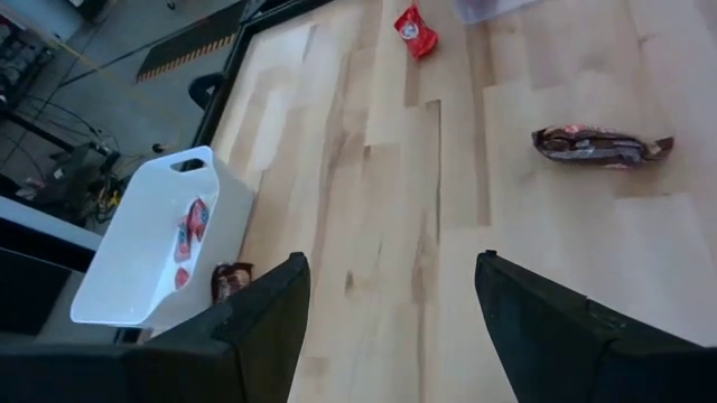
gripper to the white bucket at (128, 297) move?? left right up down fwd back
Answer in cm. A rough figure will do.
Answer: left 28 / down 19 / forward 26
Along the viewing direction, how far away is the red candy at (199, 211) in cm? A rough figure will do.
Answer: 45
Exercise: find the lateral displacement from the fingertips to the red candy at (199, 211). Answer in cm. A rough figure will do.
Answer: left 21
